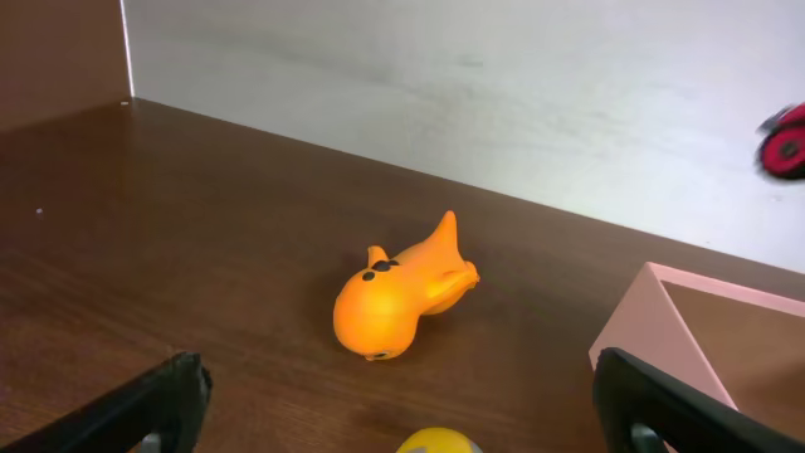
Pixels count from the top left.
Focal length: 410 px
Distance from the jaw tips to the orange toy along the approach axis?
A. 17.8 cm
B. 12.2 cm
A.
What is the lateral distance, with direction, from the gripper tips to the orange toy?
Right by 0.4 cm.
